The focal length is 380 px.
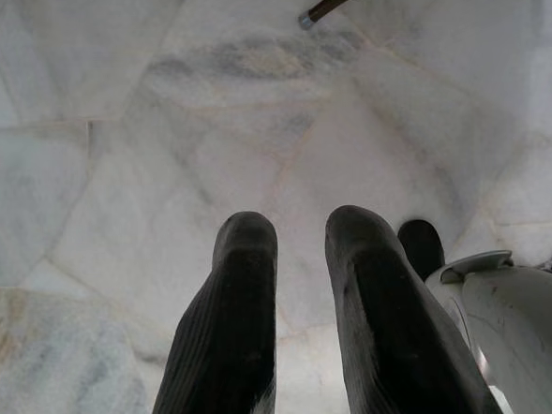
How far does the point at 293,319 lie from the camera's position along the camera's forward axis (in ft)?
2.20

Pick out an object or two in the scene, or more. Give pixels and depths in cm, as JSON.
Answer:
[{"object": "tiled floor", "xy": [114, 126], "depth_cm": 72.8}]

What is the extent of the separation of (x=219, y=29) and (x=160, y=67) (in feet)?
0.43

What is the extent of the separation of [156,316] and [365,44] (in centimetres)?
61.5

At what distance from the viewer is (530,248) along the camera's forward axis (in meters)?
0.61

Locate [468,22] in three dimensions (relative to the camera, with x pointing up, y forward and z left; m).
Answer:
(0.307, 0.634, -0.319)

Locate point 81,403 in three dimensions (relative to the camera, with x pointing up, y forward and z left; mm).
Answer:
(-385, 737, 382)

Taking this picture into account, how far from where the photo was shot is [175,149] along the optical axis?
2.317 feet

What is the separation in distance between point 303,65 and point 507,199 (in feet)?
1.34

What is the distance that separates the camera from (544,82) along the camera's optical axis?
61.7cm

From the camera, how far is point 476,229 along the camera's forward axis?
2.055ft

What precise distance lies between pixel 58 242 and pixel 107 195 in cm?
13.9

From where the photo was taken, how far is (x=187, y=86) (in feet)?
2.31

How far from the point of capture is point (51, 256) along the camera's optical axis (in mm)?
747

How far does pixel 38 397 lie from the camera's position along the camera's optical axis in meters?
0.75
